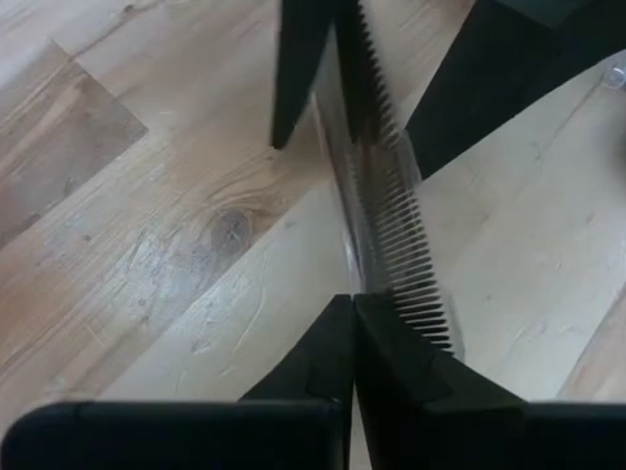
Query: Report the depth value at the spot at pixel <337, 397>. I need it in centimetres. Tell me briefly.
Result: Somewhere near 5.8 cm.
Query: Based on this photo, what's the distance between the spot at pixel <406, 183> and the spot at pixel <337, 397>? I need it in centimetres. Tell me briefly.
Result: Somewhere around 6.0 cm.
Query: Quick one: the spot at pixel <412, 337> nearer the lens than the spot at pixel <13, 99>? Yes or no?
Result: yes
